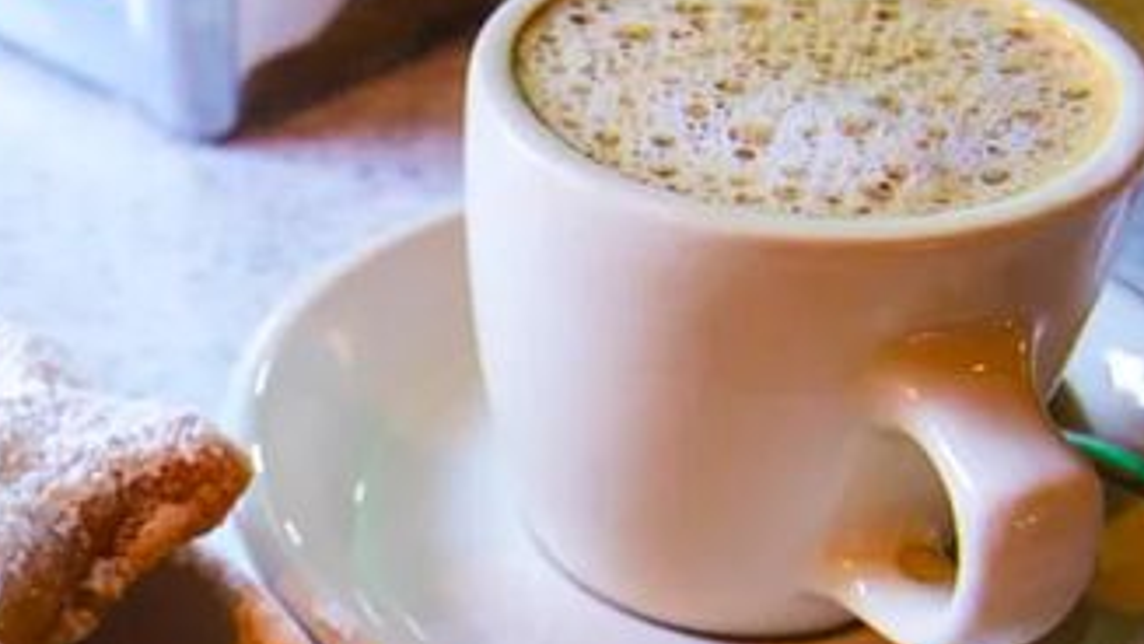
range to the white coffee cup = 16 in.
